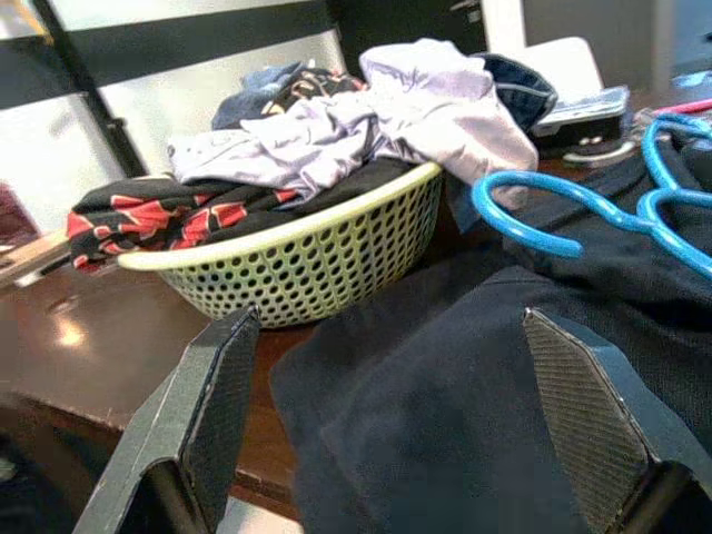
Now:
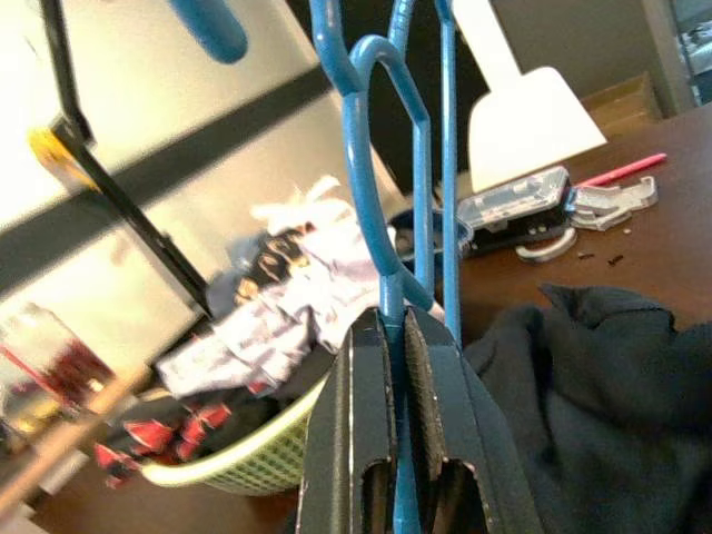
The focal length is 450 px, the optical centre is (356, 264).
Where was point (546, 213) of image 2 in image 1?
[607, 123]
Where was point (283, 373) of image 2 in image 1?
[328, 178]
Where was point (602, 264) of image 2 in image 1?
hidden
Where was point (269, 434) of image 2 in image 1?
[317, 225]
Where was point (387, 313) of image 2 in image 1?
moved
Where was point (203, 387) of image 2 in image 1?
[221, 175]
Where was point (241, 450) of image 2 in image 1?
[276, 237]
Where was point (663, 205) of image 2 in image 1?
out of view
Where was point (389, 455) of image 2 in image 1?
on the gripper
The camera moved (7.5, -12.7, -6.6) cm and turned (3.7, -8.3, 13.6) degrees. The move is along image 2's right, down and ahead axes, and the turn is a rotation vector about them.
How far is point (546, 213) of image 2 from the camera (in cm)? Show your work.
Match in image 1: (607, 123)
Lens distortion: small
With the camera's turn undone = (607, 123) rotated by (-3.7, 8.3, -13.6) degrees = (651, 77)
Shift in y = 77 − 213 = -136 px
Pixels from centre = 77 − 264 = -187 px
Depth = (focal length × move down − pixels from centre × move ahead) / shift = (450 × (-12.7) − (-187) × (-6.6)) / (-136) = (-5715 − 1234.2) / (-136) = -6949.2 / (-136) = 51.1 cm
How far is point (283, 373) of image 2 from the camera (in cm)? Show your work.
Match in image 1: (328, 178)
Lens distortion: small
With the camera's turn undone = (328, 178) rotated by (-3.7, 8.3, -13.6) degrees = (377, 209)
Shift in y = 209 − 373 = -164 px
Pixels from centre = 209 − 264 = -55 px
Depth = (focal length × move down − pixels from centre × move ahead) / shift = (450 × (-12.7) − (-55) × (-6.6)) / (-164) = (-5715 − 363) / (-164) = -6078 / (-164) = 37.1 cm
